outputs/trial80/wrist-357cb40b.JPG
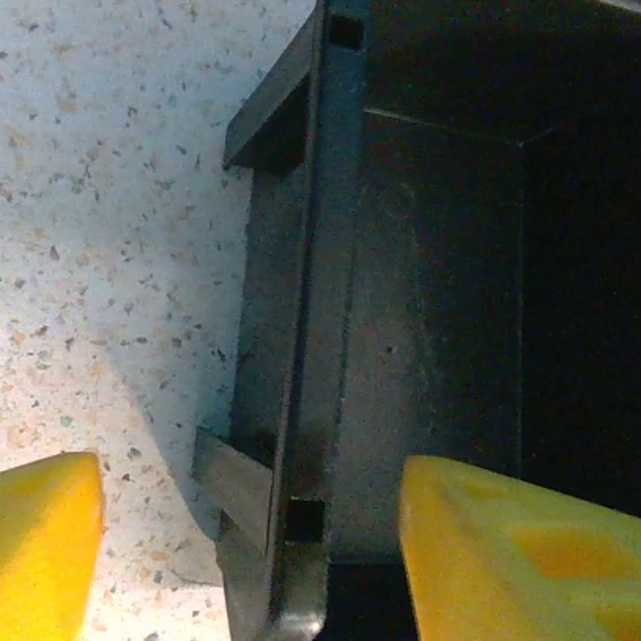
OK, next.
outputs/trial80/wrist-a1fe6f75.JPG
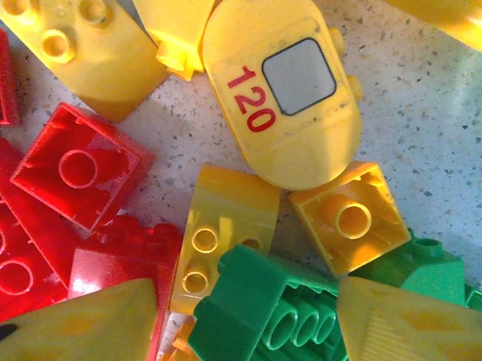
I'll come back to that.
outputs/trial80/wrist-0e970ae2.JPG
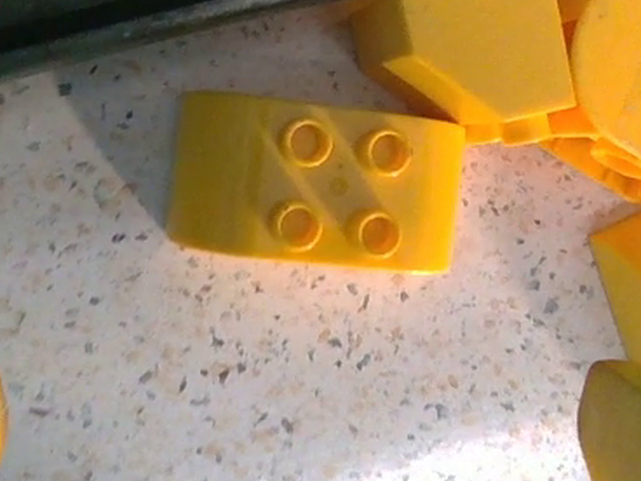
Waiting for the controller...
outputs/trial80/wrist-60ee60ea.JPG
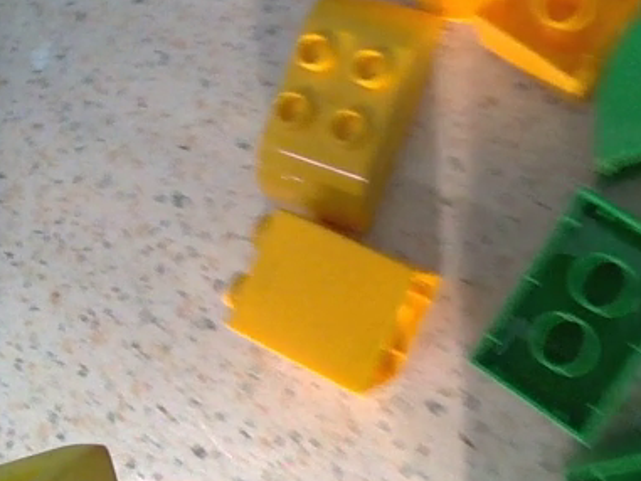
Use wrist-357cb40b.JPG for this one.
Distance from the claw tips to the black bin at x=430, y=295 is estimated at one hundred twenty-five millimetres.
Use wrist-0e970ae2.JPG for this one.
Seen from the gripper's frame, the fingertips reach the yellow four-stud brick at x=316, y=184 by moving five millimetres right, six millimetres up and forty-seven millimetres forward.
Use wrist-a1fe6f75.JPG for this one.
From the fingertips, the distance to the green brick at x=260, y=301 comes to twenty-one millimetres.
